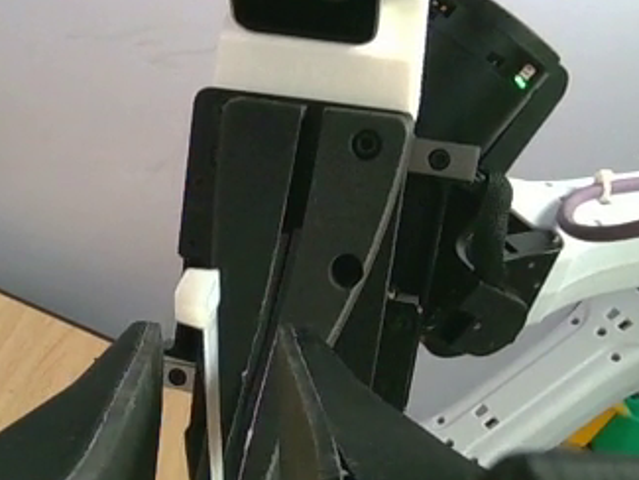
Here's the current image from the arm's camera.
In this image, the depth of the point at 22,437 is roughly 84 mm.
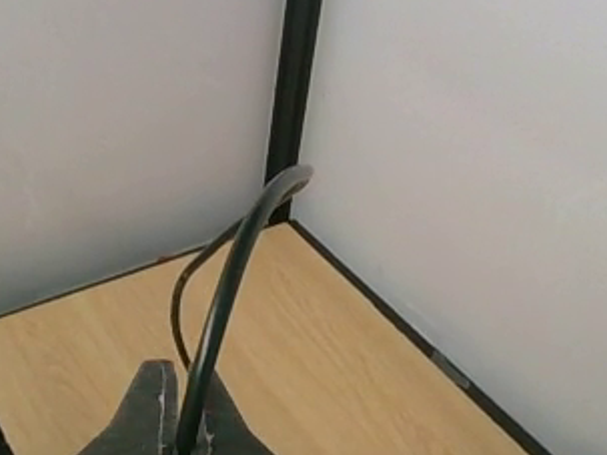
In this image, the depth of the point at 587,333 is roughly 733 mm.
